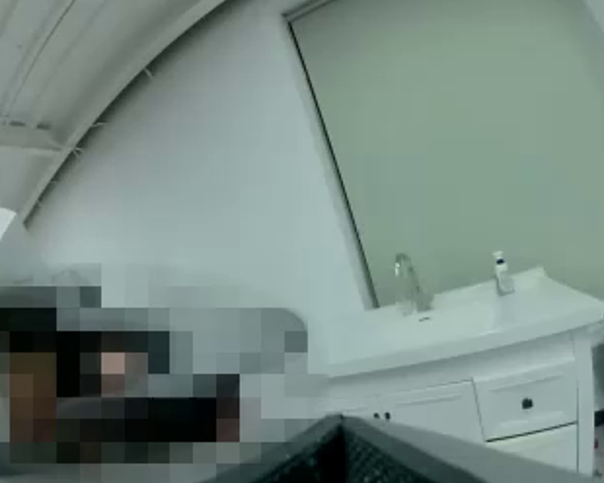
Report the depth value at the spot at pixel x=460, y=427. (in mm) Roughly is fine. Its depth is about 653 millimetres.
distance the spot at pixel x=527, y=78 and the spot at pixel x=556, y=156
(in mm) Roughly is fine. Around 383 millimetres, point to point.
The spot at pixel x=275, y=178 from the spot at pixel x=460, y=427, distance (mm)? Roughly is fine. That's roughly 1273 millimetres.
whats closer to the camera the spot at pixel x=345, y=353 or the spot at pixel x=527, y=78 I'd say the spot at pixel x=345, y=353.
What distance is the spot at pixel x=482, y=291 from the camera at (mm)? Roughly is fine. Maybe 993 millimetres.
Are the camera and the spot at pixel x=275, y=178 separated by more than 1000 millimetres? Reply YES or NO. YES
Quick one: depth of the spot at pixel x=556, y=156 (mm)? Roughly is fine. Estimated at 972 millimetres.
